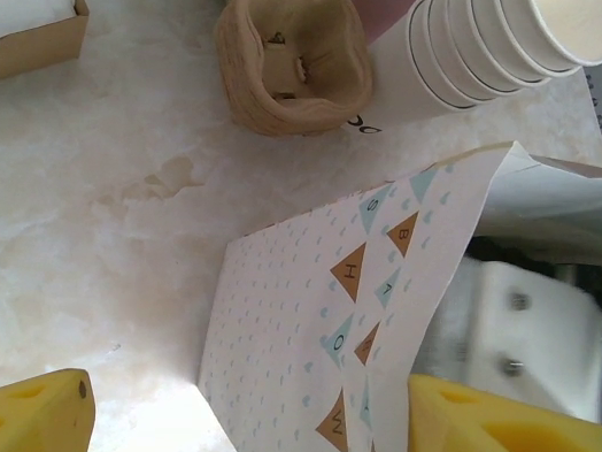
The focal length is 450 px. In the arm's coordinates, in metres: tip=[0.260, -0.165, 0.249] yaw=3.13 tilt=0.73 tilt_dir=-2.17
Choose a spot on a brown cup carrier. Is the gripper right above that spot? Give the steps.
Brown cup carrier: pixel (291, 46)
Spot straight below the gripper: (86, 322)
Gap right in the image ~ 0.135 m
Gap up in the image ~ 0.209 m
Image right, in the arm's axes = (cos(yaw), sin(yaw)) = (cos(3.13), sin(3.13)) = (-1.000, 0.012)
Image up, in the arm's axes = (-sin(yaw), cos(yaw)) = (-0.012, -1.000)
Move = gap right * image right + gap up * image up = 0.135 * (-1.000, 0.012) + 0.209 * (-0.012, -1.000) = (-0.138, -0.207) m
New position = tip + move = (0.260, -0.165) + (-0.138, -0.207) = (0.122, -0.372) m
Length of the move = sqrt((-0.138)**2 + (-0.207)**2) = 0.249 m
Lined up (within 0.02 m)? 0.249 >= 0.02, so no
